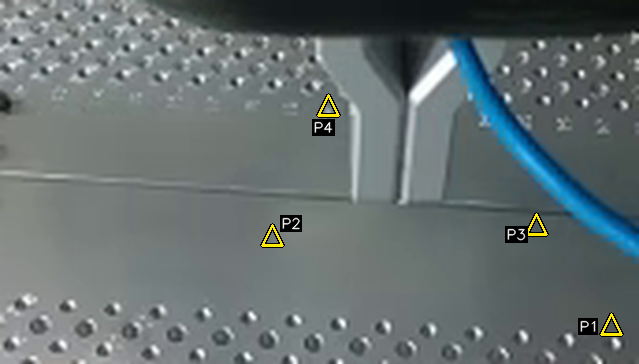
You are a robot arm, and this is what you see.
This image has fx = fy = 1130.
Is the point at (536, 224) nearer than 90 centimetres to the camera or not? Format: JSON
{"answer": true}
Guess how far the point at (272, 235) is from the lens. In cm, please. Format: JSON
{"answer_cm": 52.7}
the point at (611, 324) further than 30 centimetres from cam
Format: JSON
{"answer": true}
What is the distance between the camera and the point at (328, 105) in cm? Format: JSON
{"answer_cm": 57.7}
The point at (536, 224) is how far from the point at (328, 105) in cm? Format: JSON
{"answer_cm": 12.2}
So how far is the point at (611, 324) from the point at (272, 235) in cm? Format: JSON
{"answer_cm": 15.7}
